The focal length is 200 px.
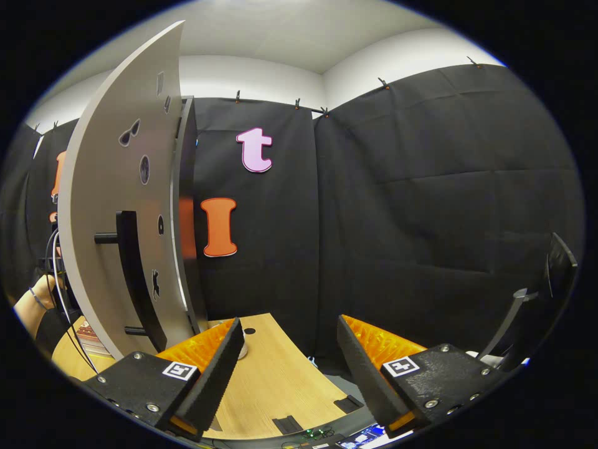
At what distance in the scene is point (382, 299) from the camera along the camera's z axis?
0.827 meters

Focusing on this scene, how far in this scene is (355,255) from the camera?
1010 mm

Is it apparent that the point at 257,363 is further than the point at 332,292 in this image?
No

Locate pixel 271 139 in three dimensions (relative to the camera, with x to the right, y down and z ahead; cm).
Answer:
(-15.5, -58.0, 108.8)

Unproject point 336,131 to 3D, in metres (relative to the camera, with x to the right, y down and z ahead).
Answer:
(0.245, -0.664, 1.115)

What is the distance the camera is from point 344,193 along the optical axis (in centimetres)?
108.6

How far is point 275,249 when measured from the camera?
1103 millimetres

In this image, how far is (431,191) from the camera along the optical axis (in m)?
0.628

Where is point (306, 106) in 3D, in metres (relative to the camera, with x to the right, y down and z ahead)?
(0.070, -1.001, 1.248)

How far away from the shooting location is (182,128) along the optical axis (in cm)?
40.4

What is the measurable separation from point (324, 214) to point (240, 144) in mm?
690

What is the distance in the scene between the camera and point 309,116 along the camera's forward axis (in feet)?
3.947

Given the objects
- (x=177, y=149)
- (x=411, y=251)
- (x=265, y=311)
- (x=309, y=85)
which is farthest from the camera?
(x=309, y=85)

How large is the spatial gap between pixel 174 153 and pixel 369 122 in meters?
0.930

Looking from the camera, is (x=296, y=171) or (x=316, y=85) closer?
(x=296, y=171)

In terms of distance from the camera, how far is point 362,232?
3.189ft

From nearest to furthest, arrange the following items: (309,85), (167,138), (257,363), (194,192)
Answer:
1. (167,138)
2. (257,363)
3. (194,192)
4. (309,85)

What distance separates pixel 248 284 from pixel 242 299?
10.9 cm

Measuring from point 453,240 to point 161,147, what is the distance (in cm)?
89.0

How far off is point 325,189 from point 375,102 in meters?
0.682

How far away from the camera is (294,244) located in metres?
1.156

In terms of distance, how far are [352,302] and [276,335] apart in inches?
18.35

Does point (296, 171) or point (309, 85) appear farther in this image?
point (309, 85)
